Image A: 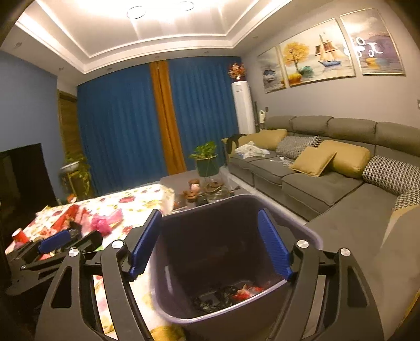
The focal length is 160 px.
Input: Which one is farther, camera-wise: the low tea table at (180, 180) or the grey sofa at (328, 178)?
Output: The low tea table.
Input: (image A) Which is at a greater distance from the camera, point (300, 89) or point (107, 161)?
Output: Point (107, 161).
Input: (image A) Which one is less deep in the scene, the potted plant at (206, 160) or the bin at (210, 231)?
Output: The bin.
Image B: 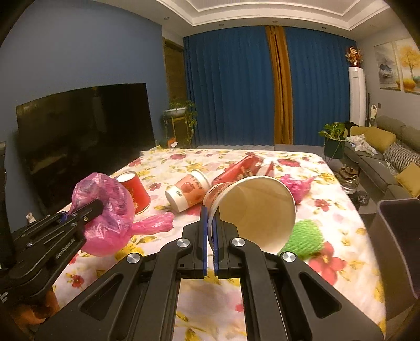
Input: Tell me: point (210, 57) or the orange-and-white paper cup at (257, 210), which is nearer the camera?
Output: The orange-and-white paper cup at (257, 210).
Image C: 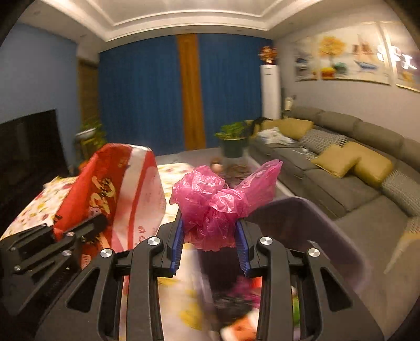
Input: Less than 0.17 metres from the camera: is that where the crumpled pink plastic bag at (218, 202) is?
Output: Yes.
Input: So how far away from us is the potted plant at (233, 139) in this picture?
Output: About 1.2 metres.
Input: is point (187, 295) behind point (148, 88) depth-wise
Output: No.
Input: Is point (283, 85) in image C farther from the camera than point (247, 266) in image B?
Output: Yes.
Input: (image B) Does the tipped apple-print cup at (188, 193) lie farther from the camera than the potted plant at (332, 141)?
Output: No.
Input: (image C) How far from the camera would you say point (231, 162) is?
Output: About 1.3 metres.
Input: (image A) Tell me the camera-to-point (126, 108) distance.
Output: About 2.6 metres.
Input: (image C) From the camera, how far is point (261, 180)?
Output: About 0.1 metres.
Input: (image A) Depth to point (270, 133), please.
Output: About 2.4 metres.
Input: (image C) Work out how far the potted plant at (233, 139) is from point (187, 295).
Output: About 1.1 metres.
